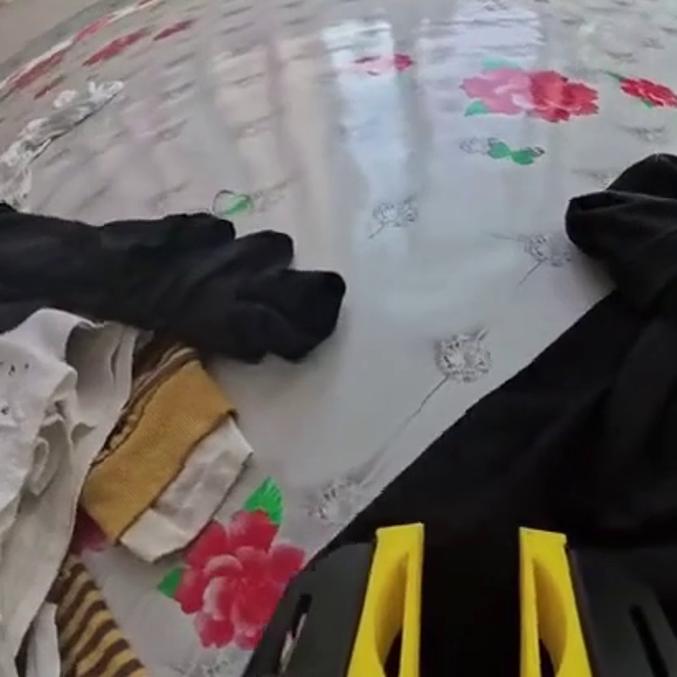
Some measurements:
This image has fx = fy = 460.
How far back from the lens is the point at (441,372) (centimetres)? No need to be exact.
Estimated at 28 centimetres.

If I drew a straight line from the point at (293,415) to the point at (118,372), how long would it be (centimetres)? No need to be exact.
That's roughly 13 centimetres.

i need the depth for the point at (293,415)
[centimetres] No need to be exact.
It's 28 centimetres away.

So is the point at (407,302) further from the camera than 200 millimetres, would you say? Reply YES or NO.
YES.

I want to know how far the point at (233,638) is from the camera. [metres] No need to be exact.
I'd estimate 0.22 metres.

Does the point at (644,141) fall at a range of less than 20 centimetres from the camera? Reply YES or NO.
NO.

